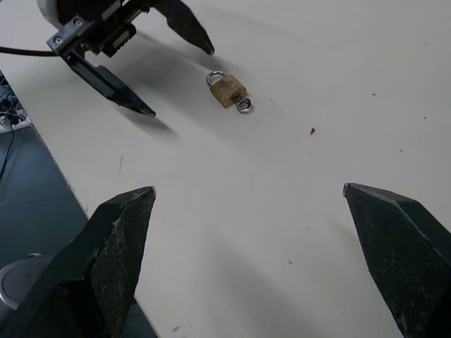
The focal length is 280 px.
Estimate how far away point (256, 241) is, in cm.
16.7
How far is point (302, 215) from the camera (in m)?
0.17
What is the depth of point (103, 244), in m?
0.06
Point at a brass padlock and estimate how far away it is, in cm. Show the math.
Position in the image: (227, 89)
Edge pixels: (219, 101), (239, 82)
Apparent span = √((239 − 219)² + (101 − 82)²) = 28 px
Actual span ≈ 2.3 cm
Depth = focal length × actual span ÷ apparent span = 280 × 2.3 ÷ 28 = 23.0 cm
